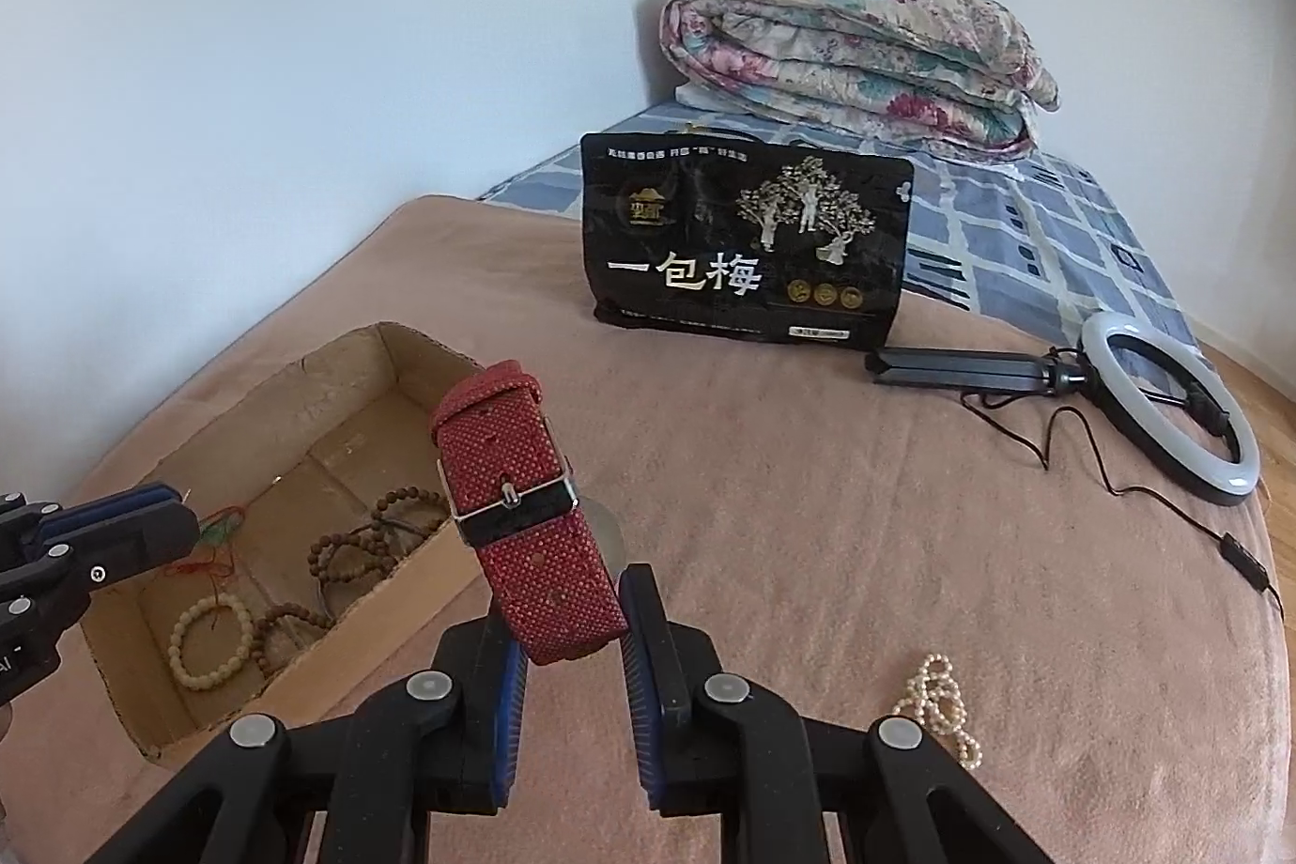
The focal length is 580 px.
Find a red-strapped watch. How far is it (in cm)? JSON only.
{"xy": [506, 477], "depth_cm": 9.0}
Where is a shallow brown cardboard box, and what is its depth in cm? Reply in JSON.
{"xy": [324, 435], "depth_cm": 36.9}
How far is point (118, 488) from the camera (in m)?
0.356
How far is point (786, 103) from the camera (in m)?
0.882
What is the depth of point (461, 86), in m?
0.629
